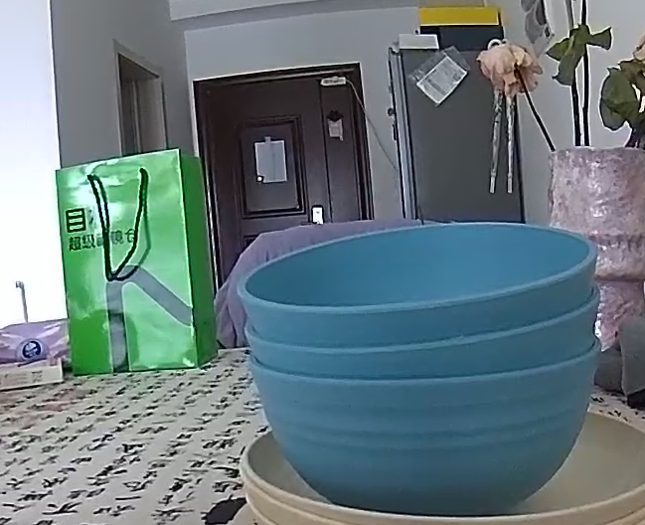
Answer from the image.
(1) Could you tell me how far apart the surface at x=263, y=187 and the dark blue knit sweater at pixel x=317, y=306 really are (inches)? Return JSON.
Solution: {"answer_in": null}
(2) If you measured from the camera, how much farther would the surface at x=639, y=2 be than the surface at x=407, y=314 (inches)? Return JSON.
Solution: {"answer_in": 51.8}
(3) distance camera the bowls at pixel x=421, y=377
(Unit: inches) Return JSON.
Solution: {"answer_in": 9.4}
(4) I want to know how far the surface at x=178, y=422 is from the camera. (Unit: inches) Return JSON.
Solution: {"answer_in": 23.5}
